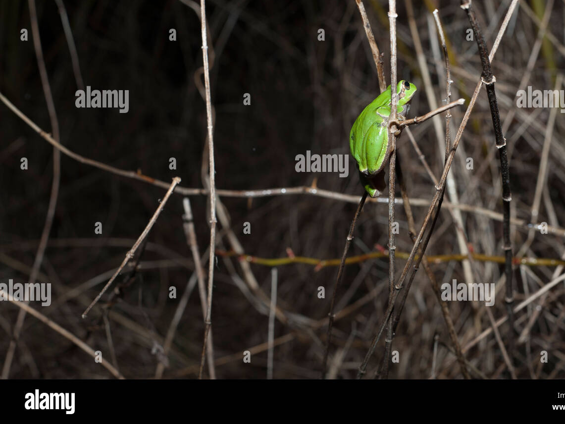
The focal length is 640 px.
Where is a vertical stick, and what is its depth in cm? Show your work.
Pixel: (272, 323)
Edges: (270, 379), (274, 267)
Span in the image = √((274 − 270)² + (379 − 267)²) = 112 px
True span ≈ 4.8 cm
Distance from the camera = focal length × true span / span in the image = 640 × 4.8 / 112 = 27.4 cm
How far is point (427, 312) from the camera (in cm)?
33.7
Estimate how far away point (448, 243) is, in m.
0.35
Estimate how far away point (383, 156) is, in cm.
17.7
